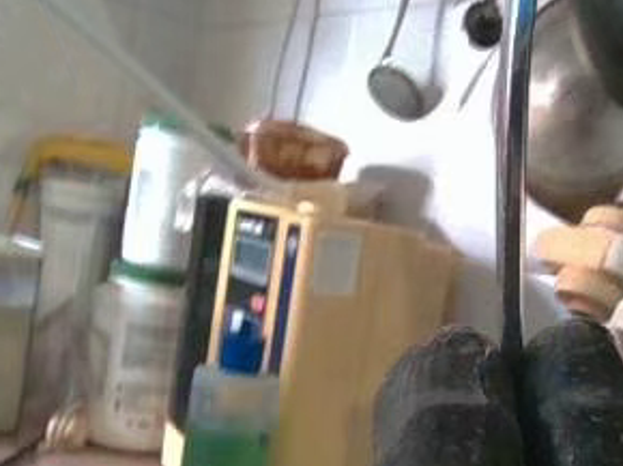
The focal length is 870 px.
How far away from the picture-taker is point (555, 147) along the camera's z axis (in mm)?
562

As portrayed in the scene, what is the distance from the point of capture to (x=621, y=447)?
66 mm

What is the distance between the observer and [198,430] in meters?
0.61

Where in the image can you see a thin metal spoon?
(512, 71)

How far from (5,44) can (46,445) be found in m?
0.53

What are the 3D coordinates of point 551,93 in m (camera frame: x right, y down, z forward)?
(0.161, -0.094, 0.576)

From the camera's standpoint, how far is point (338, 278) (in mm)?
687

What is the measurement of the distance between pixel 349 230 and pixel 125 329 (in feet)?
1.12

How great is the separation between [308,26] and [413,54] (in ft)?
0.69

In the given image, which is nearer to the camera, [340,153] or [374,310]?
[374,310]

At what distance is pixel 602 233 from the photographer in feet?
1.39

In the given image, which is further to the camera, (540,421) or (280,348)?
(280,348)

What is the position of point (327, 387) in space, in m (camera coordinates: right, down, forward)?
(0.014, 0.123, 0.690)

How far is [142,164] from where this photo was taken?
3.132 ft

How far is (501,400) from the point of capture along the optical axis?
76mm

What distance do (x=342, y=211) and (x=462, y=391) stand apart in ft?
2.50

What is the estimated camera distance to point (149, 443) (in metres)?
0.93

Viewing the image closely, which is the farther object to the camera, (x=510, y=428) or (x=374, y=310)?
(x=374, y=310)
